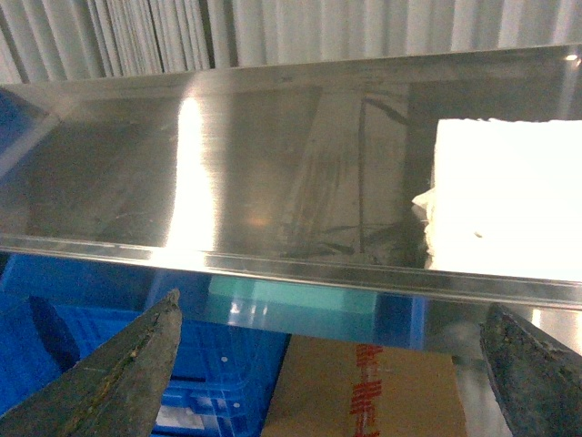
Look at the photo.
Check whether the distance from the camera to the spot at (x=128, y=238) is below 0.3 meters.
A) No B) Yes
A) No
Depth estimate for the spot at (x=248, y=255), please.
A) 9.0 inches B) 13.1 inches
B) 13.1 inches
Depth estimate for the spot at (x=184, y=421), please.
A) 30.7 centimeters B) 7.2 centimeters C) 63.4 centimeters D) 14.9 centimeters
C) 63.4 centimeters
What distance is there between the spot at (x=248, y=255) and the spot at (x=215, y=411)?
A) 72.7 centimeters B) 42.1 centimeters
B) 42.1 centimeters
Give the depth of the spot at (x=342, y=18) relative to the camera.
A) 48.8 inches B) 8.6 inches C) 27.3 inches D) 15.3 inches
A) 48.8 inches
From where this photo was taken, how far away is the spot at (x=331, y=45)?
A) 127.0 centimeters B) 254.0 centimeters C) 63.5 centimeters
A) 127.0 centimeters
